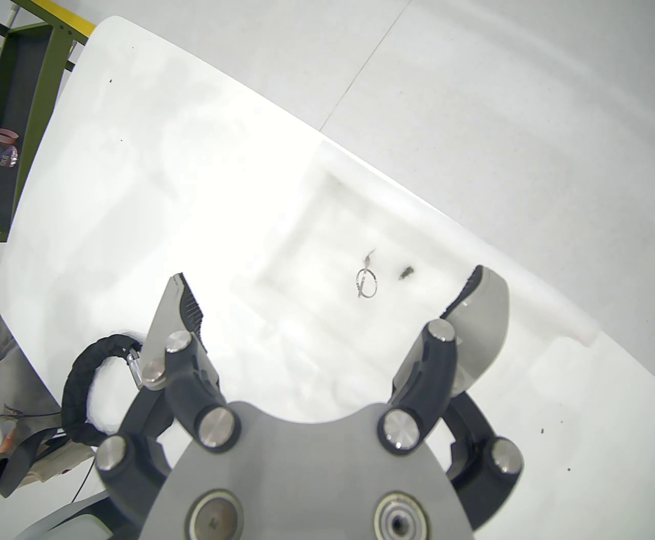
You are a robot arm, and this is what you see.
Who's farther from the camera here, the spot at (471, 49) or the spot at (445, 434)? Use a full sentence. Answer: Looking at the spot at (471, 49) and the spot at (445, 434), the one further back is the spot at (471, 49).
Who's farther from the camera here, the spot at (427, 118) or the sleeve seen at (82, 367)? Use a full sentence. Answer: Looking at the spot at (427, 118) and the sleeve seen at (82, 367), the one further back is the spot at (427, 118).
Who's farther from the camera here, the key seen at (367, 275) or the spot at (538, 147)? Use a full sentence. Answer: Looking at the key seen at (367, 275) and the spot at (538, 147), the one further back is the spot at (538, 147).
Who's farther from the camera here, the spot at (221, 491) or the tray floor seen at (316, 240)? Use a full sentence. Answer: Looking at the spot at (221, 491) and the tray floor seen at (316, 240), the one further back is the tray floor seen at (316, 240).
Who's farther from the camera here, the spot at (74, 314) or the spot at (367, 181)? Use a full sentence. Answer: Looking at the spot at (74, 314) and the spot at (367, 181), the one further back is the spot at (74, 314).
